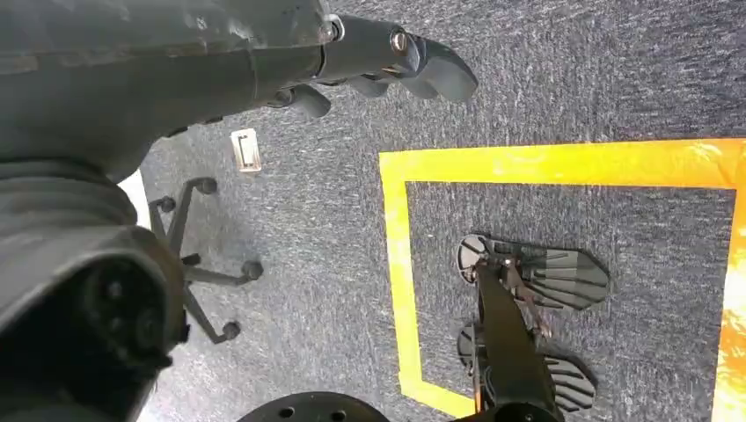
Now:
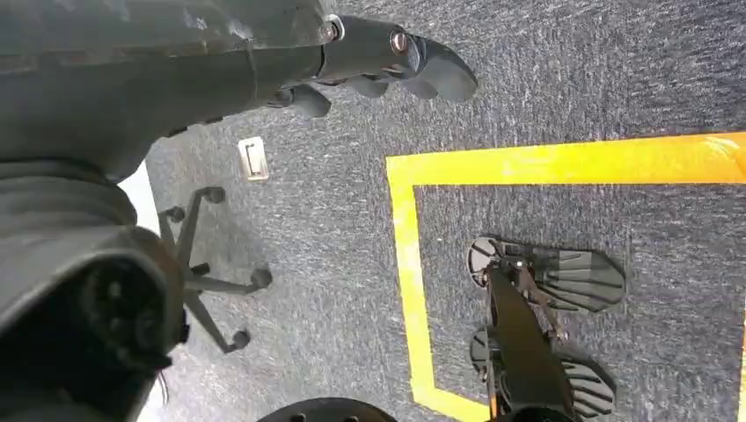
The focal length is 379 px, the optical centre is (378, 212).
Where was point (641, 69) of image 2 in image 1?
[631, 73]
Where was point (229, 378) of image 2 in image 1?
[218, 368]
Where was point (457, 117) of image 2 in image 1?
[450, 115]
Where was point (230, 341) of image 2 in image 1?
[220, 332]
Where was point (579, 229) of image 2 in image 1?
[566, 228]
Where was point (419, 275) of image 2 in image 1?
[409, 270]
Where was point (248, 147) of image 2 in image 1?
[241, 138]
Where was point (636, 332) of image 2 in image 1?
[618, 330]
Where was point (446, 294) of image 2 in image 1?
[435, 289]
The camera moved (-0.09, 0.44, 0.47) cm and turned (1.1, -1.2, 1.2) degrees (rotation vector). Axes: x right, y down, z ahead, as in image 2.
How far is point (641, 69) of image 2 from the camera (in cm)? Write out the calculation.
Match in image 1: (631, 73)
Lens distortion: small
Corrected for the turn = (631, 73) rotated by (-1.1, 1.2, -1.2) degrees = (638, 74)
Disparity in y = 74 - 69 = 5 px, too small to triangulate
Depth by eye: about 44.0 cm
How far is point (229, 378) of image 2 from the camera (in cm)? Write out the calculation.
Match in image 1: (218, 368)
Lens distortion: small
Corrected for the turn = (218, 368) rotated by (-1.1, 1.2, -1.2) degrees = (229, 378)
Disparity in x = 229 - 229 = 0 px, too small to triangulate
Depth by eye: about 133.4 cm
